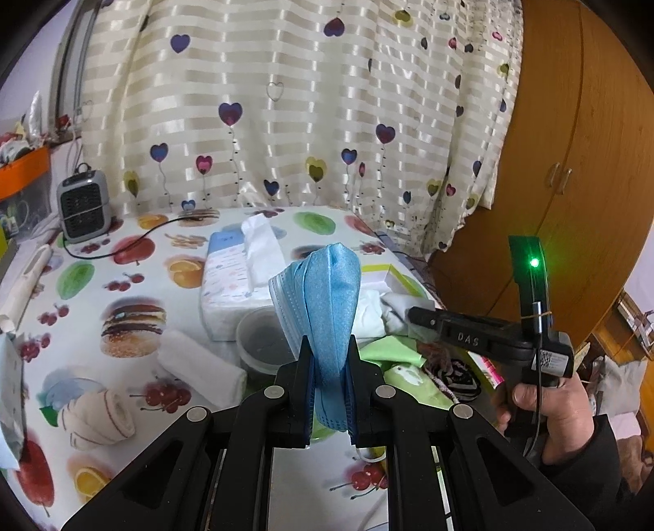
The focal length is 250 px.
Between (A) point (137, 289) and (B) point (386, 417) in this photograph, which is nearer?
(B) point (386, 417)

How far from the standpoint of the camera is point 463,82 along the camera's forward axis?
1.934 ft

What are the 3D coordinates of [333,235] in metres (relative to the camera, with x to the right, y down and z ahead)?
(0.014, -0.084, 0.495)

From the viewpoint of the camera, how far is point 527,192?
0.67 m

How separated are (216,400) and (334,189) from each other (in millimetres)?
653

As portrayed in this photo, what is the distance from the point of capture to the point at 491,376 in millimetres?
280

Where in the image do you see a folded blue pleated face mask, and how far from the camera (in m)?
[327,294], 0.096 m

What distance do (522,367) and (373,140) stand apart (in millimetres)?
732

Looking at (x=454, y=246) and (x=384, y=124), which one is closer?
(x=384, y=124)

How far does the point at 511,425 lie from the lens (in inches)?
5.92

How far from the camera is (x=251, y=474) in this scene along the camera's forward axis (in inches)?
1.61

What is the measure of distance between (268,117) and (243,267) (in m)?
0.47

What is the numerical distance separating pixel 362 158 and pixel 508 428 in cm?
74.6

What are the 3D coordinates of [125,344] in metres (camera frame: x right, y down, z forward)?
(-0.229, 0.077, 0.212)

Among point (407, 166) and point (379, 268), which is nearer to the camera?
point (379, 268)

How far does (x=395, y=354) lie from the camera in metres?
0.22

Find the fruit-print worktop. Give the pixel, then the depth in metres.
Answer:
[135,282], 0.289 metres

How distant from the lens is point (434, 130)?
70.0 centimetres

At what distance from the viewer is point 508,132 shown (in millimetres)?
662
